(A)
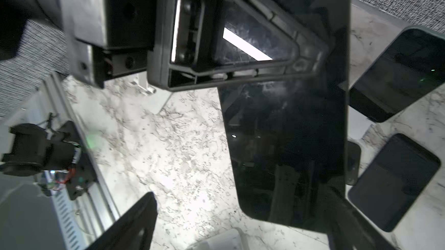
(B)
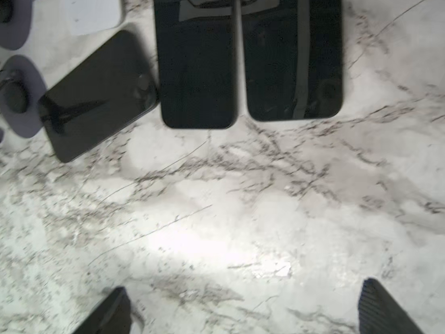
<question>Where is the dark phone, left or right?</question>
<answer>left</answer>
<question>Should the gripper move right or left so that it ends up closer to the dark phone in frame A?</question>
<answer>right</answer>
